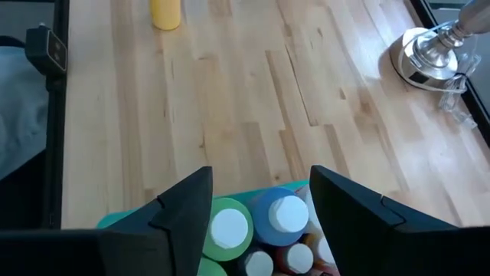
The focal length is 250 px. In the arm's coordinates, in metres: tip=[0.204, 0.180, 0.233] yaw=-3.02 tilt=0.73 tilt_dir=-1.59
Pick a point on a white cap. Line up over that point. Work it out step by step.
White cap: pixel (288, 209)
Where the gripper would land: (239, 204)
Gap right in the image ≈ 0.035 m
Gap up in the image ≈ -0.005 m
Image right, in the arm's axes = (cos(yaw), sin(yaw)) = (cos(-3.02), sin(-3.02)) = (-0.993, -0.121)
Image up, in the arm's axes = (-sin(yaw), cos(yaw)) = (0.121, -0.993)
Move = gap right × image right + gap up × image up = 0.035 × (-0.993, -0.121) + (-0.005) × (0.121, -0.993) = (-0.035, 0.001) m
New position = tip + move = (0.204, 0.180) + (-0.035, 0.001) = (0.169, 0.181) m
Distance to move = √((-0.035)² + 0.001²) = 0.035 m
Lined up to begin with (within 0.02 m)? 0.035 ≥ 0.02, so no
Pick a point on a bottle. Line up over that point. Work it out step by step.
Bottle: pixel (230, 227)
Where the gripper would land: (239, 204)
Gap right in the image ≈ -0.009 m
Gap up in the image ≈ -0.019 m
Image right, in the arm's axes = (cos(yaw), sin(yaw)) = (cos(-3.02), sin(-3.02)) = (-0.993, -0.121)
Image up, in the arm's axes = (-sin(yaw), cos(yaw)) = (0.121, -0.993)
Move = gap right × image right + gap up × image up = -0.009 × (-0.993, -0.121) + (-0.019) × (0.121, -0.993) = (0.007, 0.020) m
New position = tip + move = (0.204, 0.180) + (0.007, 0.020) = (0.211, 0.200) m
Distance to move = √(0.007² + 0.020²) = 0.021 m
Lined up to begin with (within 0.02 m)? 0.021 ≥ 0.02, so no
